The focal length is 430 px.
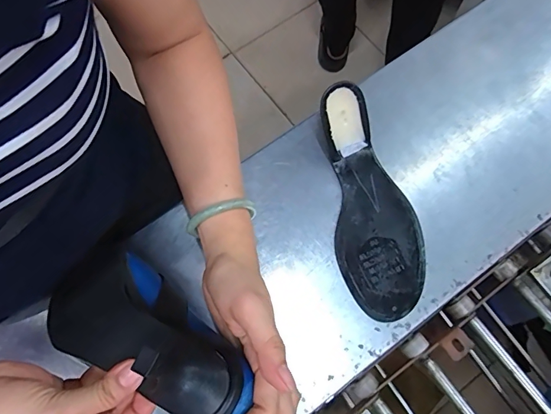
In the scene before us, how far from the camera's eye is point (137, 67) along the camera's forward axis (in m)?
0.376

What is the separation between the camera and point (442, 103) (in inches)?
19.07

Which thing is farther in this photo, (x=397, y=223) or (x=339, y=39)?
(x=339, y=39)

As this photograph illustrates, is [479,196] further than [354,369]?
Yes

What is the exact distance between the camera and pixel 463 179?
0.452 m

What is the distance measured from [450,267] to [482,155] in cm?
13.0

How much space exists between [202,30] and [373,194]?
228 mm

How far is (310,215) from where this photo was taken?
442 mm

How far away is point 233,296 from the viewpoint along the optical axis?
0.931 feet

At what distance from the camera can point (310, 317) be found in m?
0.417

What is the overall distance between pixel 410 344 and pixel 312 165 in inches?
8.29

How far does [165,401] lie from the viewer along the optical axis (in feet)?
0.912

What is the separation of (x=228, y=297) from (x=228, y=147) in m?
0.125

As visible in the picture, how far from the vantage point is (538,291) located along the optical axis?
456 mm

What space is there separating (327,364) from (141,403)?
18.3 cm

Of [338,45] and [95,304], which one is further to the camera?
[338,45]

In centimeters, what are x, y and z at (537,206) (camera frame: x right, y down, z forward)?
(27.3, -0.1, 44.4)

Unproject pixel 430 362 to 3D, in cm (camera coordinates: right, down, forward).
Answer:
(15.7, 15.7, 43.3)

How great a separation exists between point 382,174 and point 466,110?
0.130m

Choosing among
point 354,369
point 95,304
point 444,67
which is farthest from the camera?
point 444,67

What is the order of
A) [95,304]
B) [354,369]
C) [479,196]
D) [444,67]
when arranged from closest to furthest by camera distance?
[95,304]
[354,369]
[479,196]
[444,67]

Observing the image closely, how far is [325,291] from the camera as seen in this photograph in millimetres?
421

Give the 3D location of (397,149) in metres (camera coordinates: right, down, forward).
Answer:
(0.132, -0.062, 0.461)
